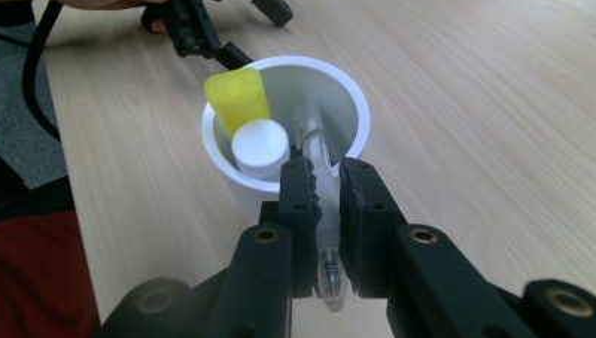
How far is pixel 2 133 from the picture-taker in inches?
43.49

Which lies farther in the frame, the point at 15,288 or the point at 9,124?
the point at 9,124

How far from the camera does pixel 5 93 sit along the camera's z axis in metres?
1.192

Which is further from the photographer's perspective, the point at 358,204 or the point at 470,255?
the point at 470,255

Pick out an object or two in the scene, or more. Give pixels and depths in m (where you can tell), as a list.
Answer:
- clear pen-like tube [313, 136]
- cup [358, 104]: 0.166 m

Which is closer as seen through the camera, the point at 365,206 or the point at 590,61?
the point at 365,206

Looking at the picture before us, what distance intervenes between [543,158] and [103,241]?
0.341 m

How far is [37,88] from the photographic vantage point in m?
1.182

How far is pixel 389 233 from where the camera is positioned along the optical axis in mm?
75

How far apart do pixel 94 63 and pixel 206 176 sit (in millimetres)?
189

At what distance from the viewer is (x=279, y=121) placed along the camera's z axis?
0.217m

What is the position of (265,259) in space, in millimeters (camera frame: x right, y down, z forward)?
(-6, 17, 62)

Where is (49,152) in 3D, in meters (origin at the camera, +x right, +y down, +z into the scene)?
(-0.822, -0.054, 1.058)

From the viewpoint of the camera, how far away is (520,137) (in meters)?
0.264

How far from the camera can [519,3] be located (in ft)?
1.128

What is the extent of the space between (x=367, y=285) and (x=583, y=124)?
0.297 m

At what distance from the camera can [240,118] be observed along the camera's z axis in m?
0.146

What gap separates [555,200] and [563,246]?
35mm
